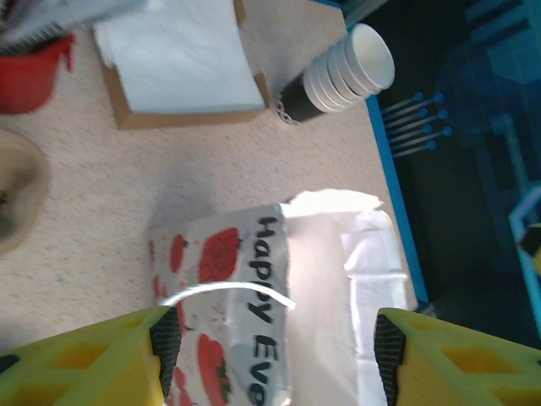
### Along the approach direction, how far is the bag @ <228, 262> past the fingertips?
Around 12.0 centimeters to go.

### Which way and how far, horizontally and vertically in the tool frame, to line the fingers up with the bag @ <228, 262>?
Go 3.3 centimeters to the left and 7.1 centimeters down.

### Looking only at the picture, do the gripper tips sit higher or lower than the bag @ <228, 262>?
In the picture, the gripper tips appear lower than the bag @ <228, 262>.

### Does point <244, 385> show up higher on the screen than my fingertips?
No.

